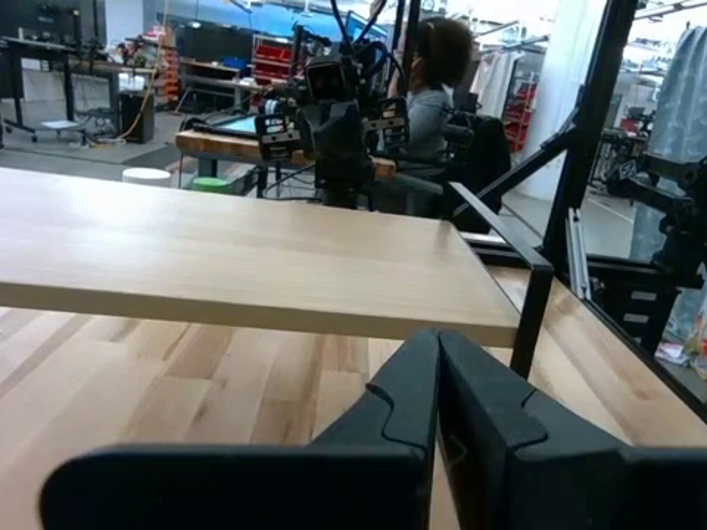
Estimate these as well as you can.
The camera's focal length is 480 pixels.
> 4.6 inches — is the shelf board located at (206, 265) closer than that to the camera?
Nope
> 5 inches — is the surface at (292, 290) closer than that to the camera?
Nope
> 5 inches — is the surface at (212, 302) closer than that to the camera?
Nope
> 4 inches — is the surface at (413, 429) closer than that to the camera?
Yep
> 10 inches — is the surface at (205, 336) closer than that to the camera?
Nope
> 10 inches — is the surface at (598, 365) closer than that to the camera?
Nope
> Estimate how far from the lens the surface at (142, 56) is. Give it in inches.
146.9
